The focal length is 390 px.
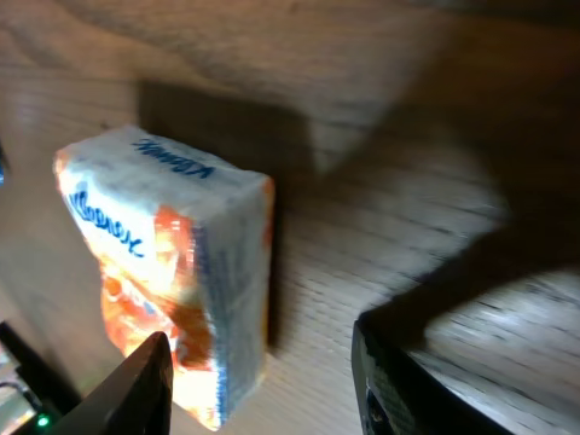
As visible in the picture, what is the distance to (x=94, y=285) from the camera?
0.205 m

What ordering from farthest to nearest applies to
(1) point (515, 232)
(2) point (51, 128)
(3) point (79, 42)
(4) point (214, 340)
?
1. (2) point (51, 128)
2. (3) point (79, 42)
3. (4) point (214, 340)
4. (1) point (515, 232)

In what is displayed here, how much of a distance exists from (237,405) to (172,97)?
0.085 m

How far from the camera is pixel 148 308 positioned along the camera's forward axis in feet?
0.319

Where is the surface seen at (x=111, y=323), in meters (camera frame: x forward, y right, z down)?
(0.118, -0.056, 0.033)

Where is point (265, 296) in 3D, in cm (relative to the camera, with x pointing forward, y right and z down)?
(10.0, -0.7, 2.0)

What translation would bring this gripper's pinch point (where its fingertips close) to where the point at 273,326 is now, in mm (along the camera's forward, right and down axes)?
(25, 4, -1)

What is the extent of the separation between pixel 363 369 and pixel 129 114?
0.306ft

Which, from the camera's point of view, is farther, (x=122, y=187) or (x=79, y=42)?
(x=79, y=42)

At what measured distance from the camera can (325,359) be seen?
0.366ft

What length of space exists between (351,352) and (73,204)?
0.078 metres

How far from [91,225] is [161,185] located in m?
0.023

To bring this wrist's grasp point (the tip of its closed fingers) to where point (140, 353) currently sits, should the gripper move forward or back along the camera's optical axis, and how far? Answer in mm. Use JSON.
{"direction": "back", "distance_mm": 18}

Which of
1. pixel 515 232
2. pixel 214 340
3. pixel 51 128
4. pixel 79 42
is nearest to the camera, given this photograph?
pixel 515 232

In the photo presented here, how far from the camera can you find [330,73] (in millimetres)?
71

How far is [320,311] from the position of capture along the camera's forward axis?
0.338 feet

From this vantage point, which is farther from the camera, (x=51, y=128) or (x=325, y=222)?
(x=51, y=128)

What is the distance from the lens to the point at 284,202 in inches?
3.64

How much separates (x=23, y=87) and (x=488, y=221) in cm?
16.8

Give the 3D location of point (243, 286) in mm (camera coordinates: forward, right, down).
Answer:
(89, -11, 16)

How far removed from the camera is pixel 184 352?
9.3cm

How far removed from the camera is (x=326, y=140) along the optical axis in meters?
0.078

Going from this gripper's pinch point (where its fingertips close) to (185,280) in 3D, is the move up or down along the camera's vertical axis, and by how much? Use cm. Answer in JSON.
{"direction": "up", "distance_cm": 2.2}

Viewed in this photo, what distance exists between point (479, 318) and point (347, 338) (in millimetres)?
35

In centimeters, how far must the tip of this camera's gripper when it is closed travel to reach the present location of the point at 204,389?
1.6

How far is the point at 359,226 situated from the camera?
8.3 cm
